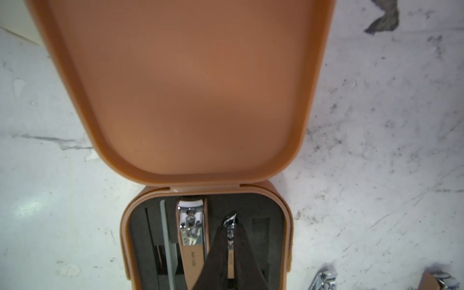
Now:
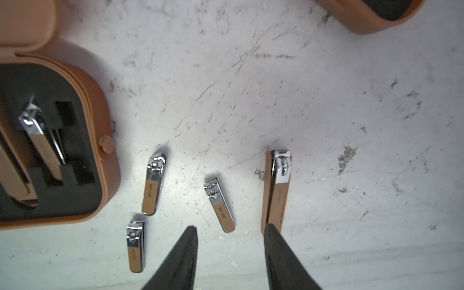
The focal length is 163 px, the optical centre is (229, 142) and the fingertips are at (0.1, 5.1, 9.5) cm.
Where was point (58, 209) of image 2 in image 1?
out of view
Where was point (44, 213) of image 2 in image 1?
out of view
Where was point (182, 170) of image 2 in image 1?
[339, 285]
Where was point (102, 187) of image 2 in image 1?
out of view
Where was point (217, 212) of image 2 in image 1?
out of view
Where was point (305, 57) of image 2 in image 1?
out of view
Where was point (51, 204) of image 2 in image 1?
out of view
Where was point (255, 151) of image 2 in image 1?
[412, 271]
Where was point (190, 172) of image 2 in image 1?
[346, 288]
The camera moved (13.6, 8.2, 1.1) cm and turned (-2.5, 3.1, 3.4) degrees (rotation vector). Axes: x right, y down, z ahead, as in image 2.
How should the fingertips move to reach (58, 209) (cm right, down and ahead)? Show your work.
Match in image 1: out of view, so can't triangulate
Depth: about 12.5 cm
Right of the camera: about -13.1 cm
Down from the camera: about 4.9 cm
From the fingertips = (right, down, depth) - fingertips = (-13.1, 4.9, 12.5) - (0.1, 5.1, 9.5) = (-13.2, -0.2, 3.0) cm
Between the fingers? no
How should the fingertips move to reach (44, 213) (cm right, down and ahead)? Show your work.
Match in image 1: out of view, so can't triangulate
Depth: about 12.4 cm
Right of the camera: about -14.1 cm
Down from the camera: about 5.1 cm
From the fingertips = (right, down, depth) - fingertips = (-14.1, 5.1, 12.4) - (0.1, 5.1, 9.5) = (-14.2, 0.0, 2.9) cm
Between the fingers? no
